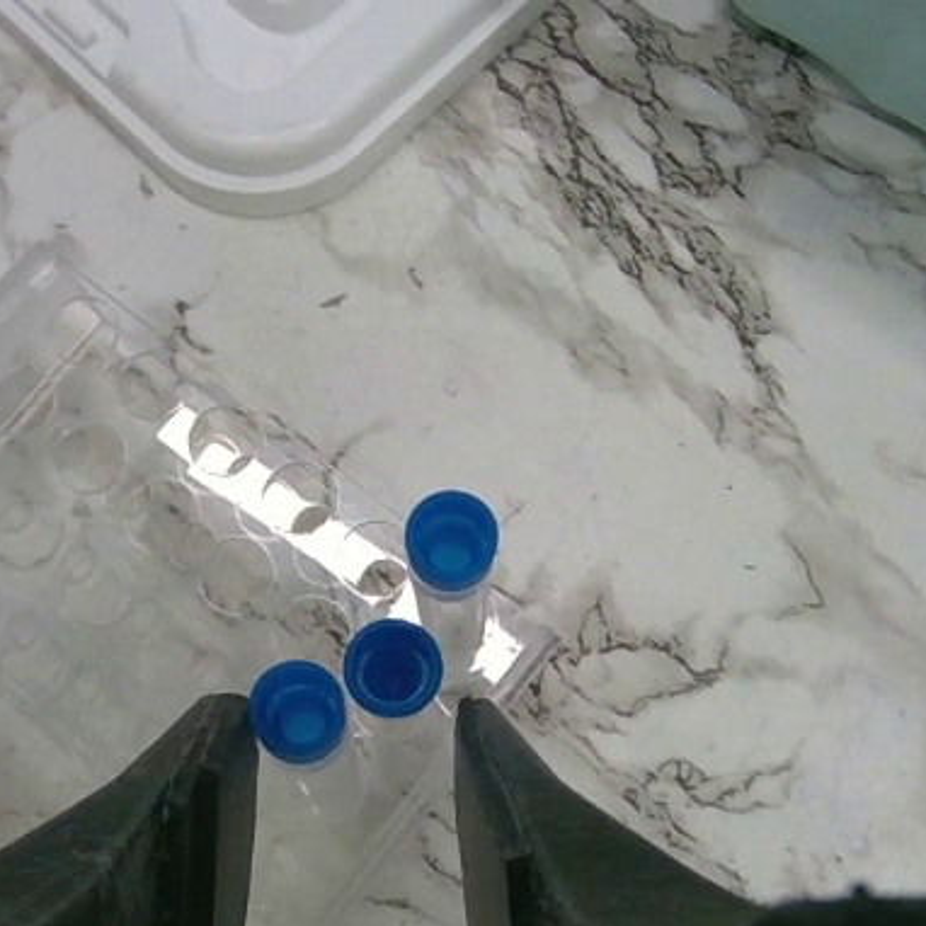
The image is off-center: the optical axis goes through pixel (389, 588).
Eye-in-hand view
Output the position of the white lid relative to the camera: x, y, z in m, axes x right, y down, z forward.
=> -0.028, -0.111, 0.237
